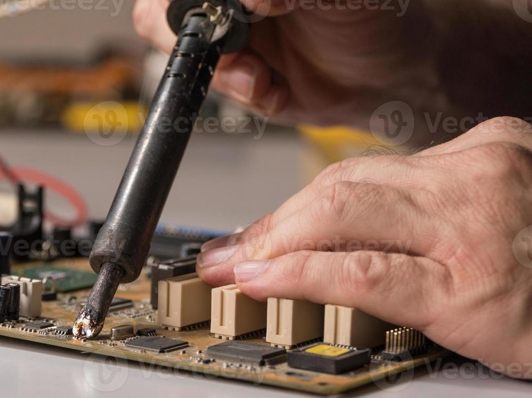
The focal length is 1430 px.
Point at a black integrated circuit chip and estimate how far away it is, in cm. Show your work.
Pixel: (244, 353)
Edge pixels: (206, 351), (284, 355)
Apparent size = √((284 - 206)² + (355 - 351)²) = 78 px
Physical size ≈ 2.1 cm
Depth = focal length × physical size / apparent size = 1430 × 2.1 / 78 = 38.5 cm
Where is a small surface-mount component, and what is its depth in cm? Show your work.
Pixel: (329, 358)
Edge pixels: (286, 358), (370, 357)
Apparent size = √((370 - 286)² + (358 - 357)²) = 84 px
Physical size ≈ 2.2 cm
Depth = focal length × physical size / apparent size = 1430 × 2.2 / 84 = 37.5 cm
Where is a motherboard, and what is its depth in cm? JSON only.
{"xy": [162, 339], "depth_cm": 39.9}
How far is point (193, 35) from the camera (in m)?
0.441
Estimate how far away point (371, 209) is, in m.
0.392
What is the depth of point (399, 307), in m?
0.383
